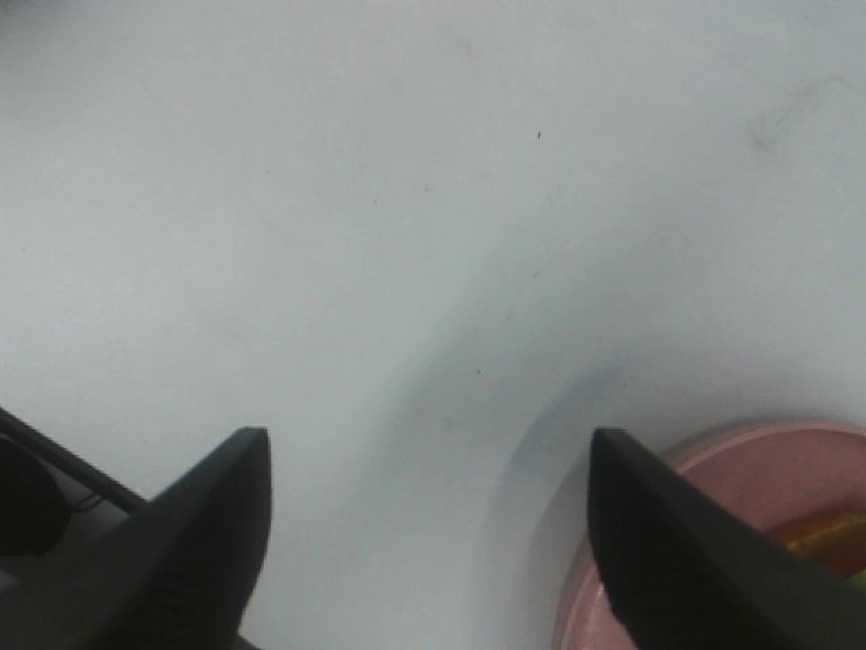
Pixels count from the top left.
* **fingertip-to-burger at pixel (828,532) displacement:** 0.168 m right, 0.121 m down, 0.127 m forward
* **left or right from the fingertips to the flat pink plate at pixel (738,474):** right
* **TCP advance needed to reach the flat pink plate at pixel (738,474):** 0.147 m
